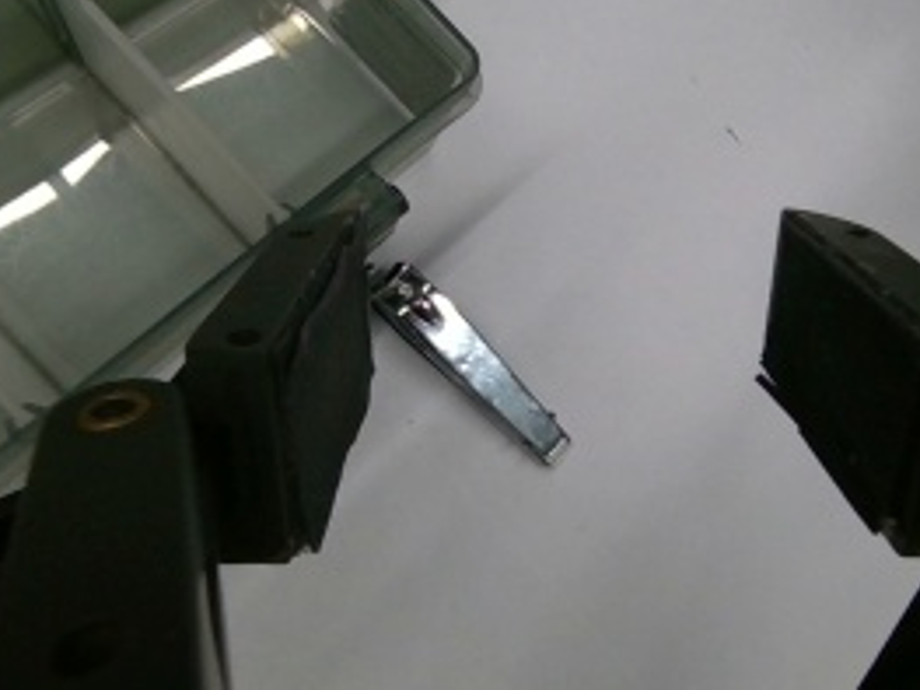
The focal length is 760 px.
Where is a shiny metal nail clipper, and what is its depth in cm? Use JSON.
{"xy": [470, 362], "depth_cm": 17.0}
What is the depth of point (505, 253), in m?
0.184
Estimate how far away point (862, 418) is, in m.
0.086
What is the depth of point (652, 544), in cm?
18.0
